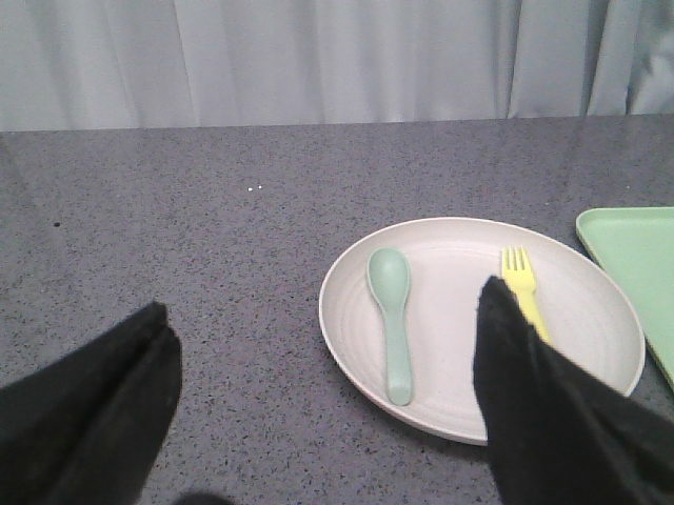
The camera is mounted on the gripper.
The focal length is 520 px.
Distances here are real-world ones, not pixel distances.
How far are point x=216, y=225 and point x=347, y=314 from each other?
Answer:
19.5 centimeters.
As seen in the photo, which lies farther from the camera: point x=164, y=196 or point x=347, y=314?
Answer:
Point x=164, y=196.
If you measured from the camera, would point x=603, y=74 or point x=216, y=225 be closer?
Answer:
Point x=216, y=225.
